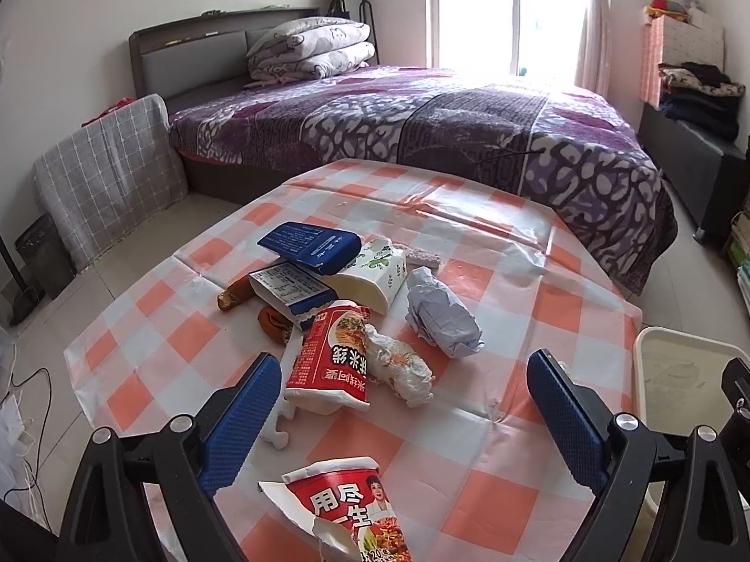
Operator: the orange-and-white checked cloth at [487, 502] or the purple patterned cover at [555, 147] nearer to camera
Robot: orange-and-white checked cloth
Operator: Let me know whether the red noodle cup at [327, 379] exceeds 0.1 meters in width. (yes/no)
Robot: No
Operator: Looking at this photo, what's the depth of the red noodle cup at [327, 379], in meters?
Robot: 0.222
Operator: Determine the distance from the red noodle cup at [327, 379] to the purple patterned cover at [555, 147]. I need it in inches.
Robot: 21.4
